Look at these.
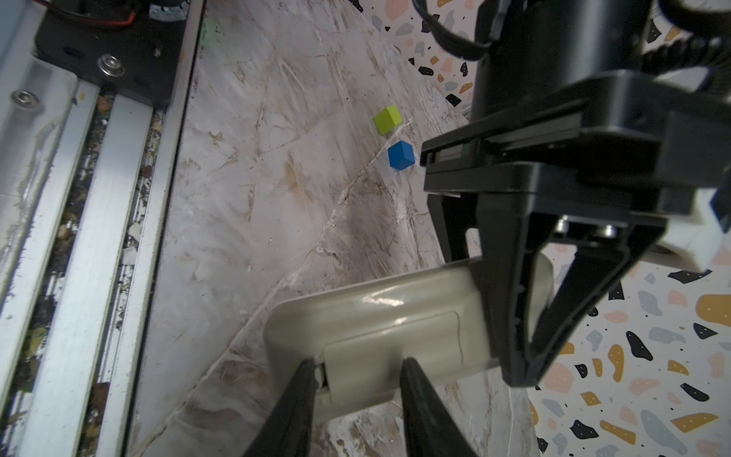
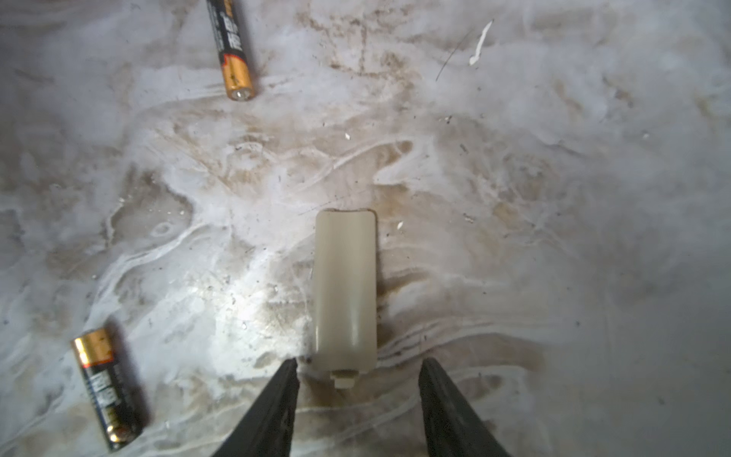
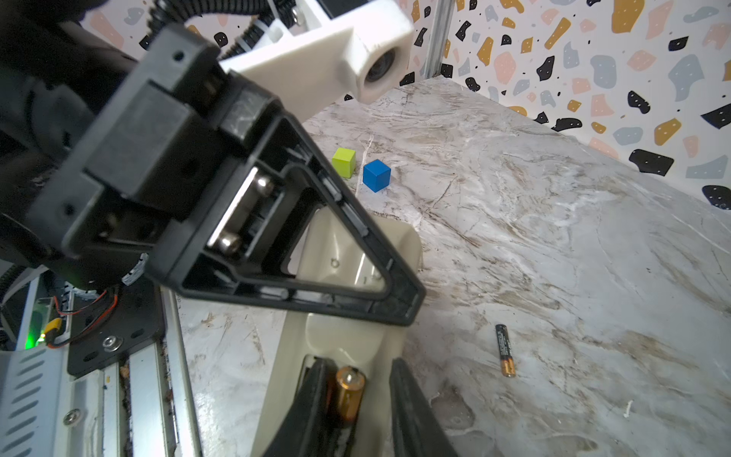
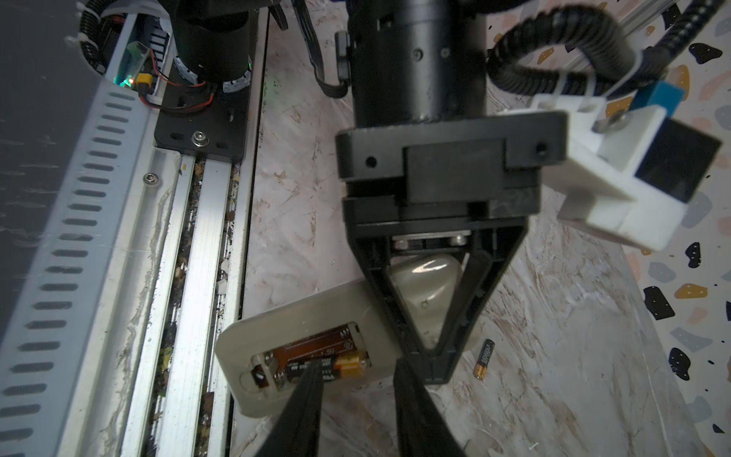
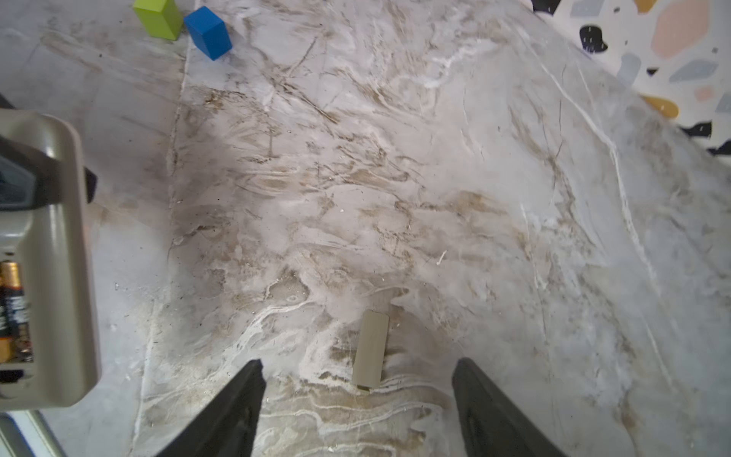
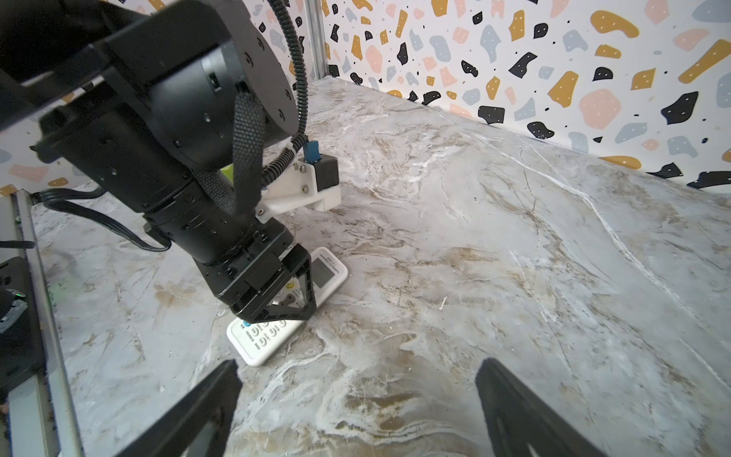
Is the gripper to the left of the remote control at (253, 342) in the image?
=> No.
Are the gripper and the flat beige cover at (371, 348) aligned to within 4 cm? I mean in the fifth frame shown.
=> No.
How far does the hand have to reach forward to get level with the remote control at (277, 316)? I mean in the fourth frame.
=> 3.4 cm.
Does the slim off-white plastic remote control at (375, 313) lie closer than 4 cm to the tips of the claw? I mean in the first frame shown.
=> Yes.
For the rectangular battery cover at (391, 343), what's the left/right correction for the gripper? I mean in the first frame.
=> Right by 1.3 cm.
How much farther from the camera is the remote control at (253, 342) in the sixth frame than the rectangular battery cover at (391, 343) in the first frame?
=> 15.7 cm.
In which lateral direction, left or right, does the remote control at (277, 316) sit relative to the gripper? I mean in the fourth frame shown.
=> Left.
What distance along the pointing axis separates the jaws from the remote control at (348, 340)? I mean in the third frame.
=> 0.7 cm.
